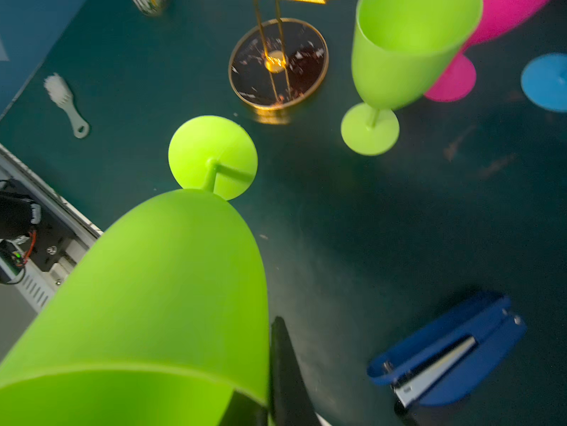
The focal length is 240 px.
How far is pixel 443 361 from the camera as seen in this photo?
25.7 cm

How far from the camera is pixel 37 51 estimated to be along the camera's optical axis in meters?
0.495

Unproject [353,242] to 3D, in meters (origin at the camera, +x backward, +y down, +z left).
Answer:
(-0.315, 0.034, -0.087)

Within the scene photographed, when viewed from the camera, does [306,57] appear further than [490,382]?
Yes

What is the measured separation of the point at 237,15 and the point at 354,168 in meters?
0.345

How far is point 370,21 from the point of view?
20.8 cm

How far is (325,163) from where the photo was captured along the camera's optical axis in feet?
1.111

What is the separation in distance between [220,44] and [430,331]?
1.635ft

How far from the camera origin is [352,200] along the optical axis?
0.324m

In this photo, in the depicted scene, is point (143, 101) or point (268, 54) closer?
point (268, 54)

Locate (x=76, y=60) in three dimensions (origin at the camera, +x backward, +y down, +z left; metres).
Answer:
(-0.455, -0.305, 0.446)

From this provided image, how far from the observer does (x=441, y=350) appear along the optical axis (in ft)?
0.850

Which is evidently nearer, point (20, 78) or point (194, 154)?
point (194, 154)

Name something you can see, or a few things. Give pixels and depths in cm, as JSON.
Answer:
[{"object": "blue stapler", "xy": [448, 354], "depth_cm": 25.8}]

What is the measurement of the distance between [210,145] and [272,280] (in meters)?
0.209

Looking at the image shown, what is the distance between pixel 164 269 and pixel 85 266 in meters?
0.025

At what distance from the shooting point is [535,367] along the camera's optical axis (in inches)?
10.64

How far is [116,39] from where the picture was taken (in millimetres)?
449
